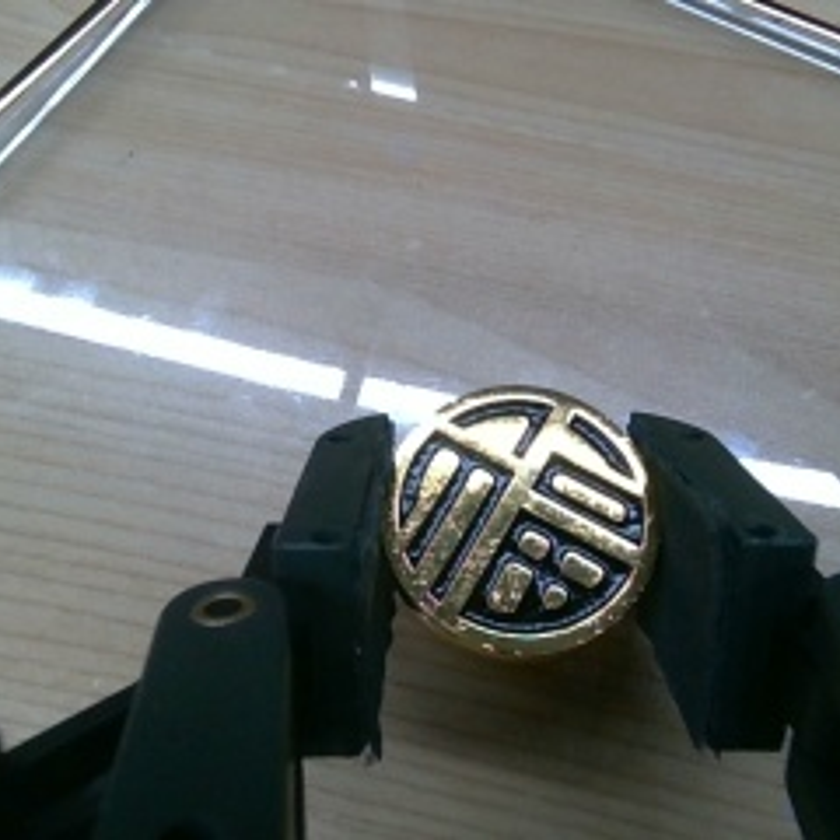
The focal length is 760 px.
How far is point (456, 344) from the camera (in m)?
0.131
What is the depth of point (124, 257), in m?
0.138
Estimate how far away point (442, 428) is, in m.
0.089
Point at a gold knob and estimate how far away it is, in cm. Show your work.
Location: (516, 516)
Endpoints: (519, 390), (519, 656)
Size in pixels = 656 − 390 = 266 px
Physical size ≈ 2.9 cm
Depth = focal length × physical size ÷ size in pixels = 760 × 2.9 ÷ 266 = 8.3 cm
